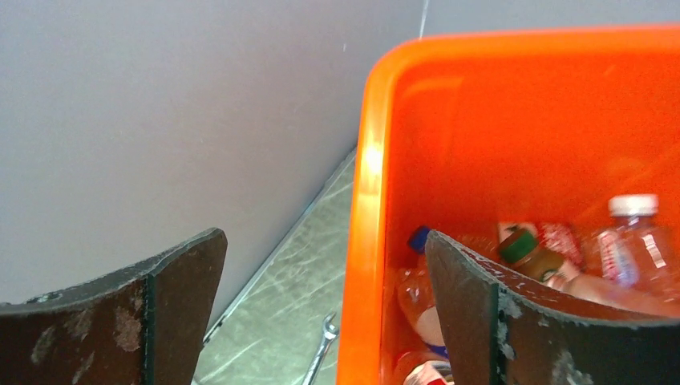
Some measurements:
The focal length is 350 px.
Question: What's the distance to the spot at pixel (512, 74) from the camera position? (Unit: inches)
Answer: 8.8 in.

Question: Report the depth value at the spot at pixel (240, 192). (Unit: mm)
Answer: 444 mm.

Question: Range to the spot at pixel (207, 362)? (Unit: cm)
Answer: 51.9 cm.

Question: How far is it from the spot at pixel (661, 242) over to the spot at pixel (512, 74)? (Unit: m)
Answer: 0.217 m.

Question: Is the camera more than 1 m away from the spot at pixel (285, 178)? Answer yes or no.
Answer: No.

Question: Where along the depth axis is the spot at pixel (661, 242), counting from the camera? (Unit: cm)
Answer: 29.6 cm.

